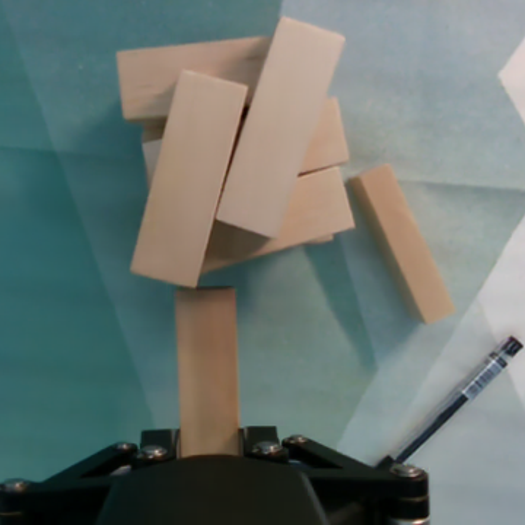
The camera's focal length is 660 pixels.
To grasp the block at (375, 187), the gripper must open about 1.9 cm.
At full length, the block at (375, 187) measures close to 7.4 cm.
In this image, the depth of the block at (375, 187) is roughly 30.0 cm.
